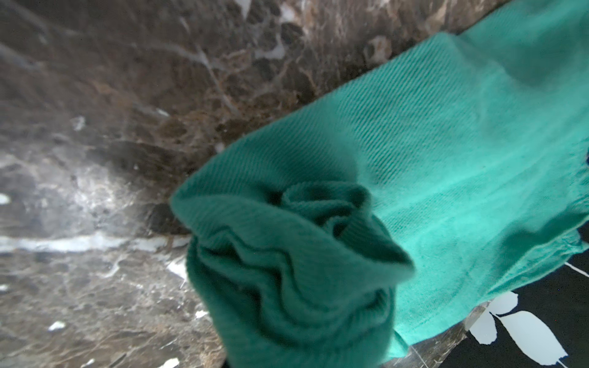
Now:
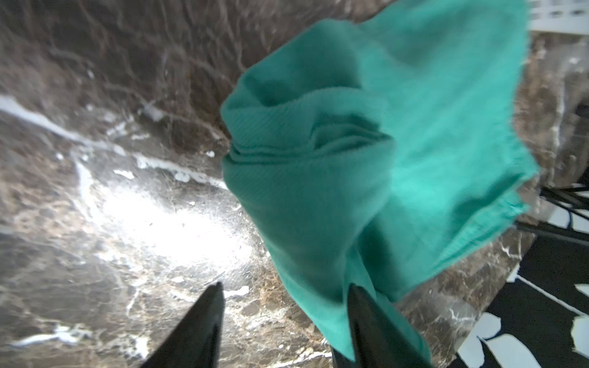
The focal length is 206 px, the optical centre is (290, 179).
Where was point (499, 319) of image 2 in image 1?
[516, 296]
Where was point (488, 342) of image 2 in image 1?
[502, 318]
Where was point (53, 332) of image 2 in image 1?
out of view
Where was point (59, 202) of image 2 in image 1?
out of view
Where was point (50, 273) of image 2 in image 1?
out of view
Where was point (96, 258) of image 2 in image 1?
out of view
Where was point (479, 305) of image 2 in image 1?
hidden
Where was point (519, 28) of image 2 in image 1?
out of view
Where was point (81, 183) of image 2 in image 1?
out of view
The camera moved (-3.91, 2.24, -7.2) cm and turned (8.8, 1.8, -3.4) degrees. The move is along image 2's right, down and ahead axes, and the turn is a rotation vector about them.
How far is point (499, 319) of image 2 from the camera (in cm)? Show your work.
In image 1: (516, 296)
Lens distortion: small, but non-square pixels can throw off triangulation
Estimated depth ≈ 50.6 cm
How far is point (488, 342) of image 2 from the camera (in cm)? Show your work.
In image 1: (502, 318)
Lens distortion: small, but non-square pixels can throw off triangulation
Estimated depth ≈ 50.6 cm
